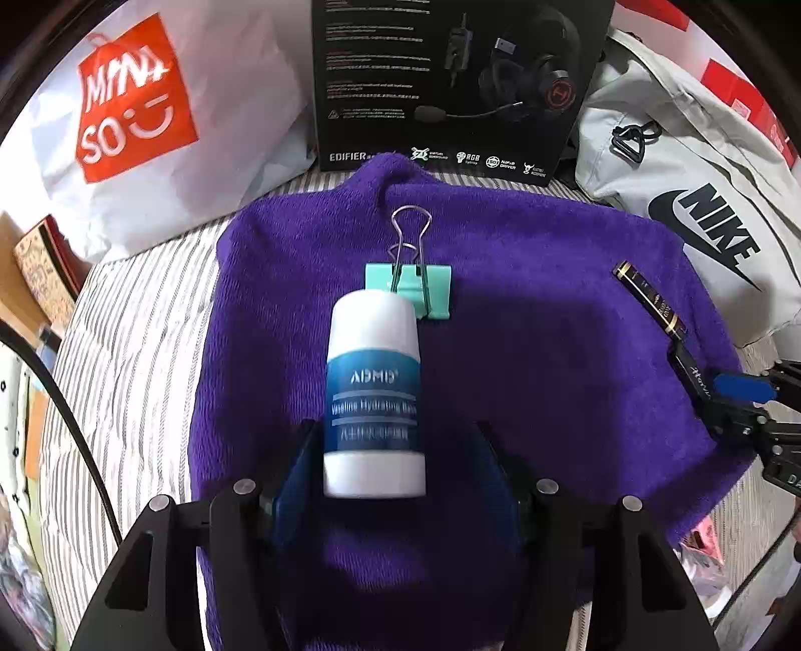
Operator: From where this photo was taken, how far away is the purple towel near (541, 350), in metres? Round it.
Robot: 0.15
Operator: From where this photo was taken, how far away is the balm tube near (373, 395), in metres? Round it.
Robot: 0.10
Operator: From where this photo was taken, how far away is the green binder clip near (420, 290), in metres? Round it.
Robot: 0.15
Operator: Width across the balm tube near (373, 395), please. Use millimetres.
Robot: 33
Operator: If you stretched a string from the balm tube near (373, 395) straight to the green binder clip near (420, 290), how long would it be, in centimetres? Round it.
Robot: 7
